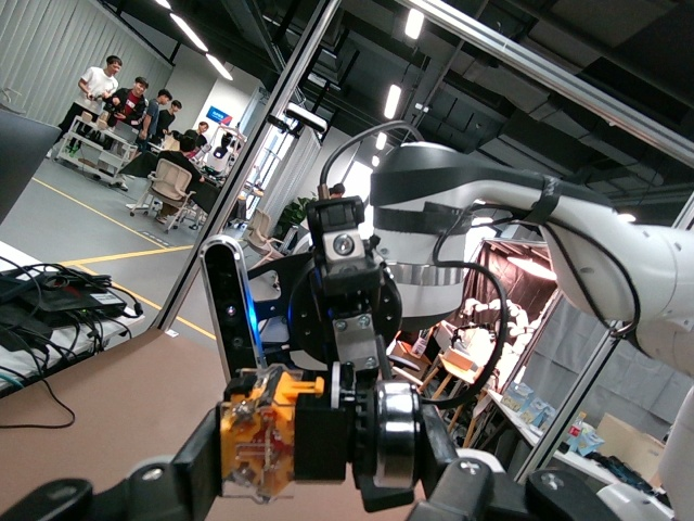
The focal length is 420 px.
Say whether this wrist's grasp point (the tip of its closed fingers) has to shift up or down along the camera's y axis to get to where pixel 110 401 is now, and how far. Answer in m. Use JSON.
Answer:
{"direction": "down", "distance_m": 0.221}

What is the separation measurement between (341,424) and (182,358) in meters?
1.179

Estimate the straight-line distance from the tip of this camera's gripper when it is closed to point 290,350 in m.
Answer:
0.132

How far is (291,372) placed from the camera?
0.152 metres

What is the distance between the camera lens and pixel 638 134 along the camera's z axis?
1207 mm

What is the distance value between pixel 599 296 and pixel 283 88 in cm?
102.3

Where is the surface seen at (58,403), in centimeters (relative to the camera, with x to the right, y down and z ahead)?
(-55.3, 26.1, 78.8)

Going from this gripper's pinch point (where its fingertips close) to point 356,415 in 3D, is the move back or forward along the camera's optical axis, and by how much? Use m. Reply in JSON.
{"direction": "back", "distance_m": 0.026}

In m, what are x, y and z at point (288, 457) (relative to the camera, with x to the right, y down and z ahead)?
(-0.019, 0.061, 0.132)

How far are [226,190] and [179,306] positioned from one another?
1.240 feet

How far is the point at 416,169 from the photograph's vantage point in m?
0.363

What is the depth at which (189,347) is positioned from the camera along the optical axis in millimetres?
1273

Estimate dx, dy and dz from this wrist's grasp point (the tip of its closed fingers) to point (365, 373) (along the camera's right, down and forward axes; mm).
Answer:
(19, 1, 80)

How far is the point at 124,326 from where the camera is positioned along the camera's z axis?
3.811 feet

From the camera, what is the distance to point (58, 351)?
3.018 feet

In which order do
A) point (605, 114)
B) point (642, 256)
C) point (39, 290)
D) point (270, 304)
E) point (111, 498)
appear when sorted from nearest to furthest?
point (111, 498)
point (270, 304)
point (642, 256)
point (39, 290)
point (605, 114)

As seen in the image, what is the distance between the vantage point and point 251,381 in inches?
5.63

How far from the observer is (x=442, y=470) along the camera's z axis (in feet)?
0.374

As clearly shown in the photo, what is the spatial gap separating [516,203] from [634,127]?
43.07 inches

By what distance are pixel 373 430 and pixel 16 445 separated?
78.8 cm

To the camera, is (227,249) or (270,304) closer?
(227,249)

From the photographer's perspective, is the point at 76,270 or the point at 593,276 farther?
the point at 76,270

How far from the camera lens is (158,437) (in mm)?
838

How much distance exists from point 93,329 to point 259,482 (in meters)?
1.121

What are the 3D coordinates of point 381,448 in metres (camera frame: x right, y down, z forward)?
(0.010, 0.057, 0.131)

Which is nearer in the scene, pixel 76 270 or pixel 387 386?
pixel 387 386

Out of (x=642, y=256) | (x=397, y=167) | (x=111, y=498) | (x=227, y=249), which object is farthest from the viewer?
(x=642, y=256)
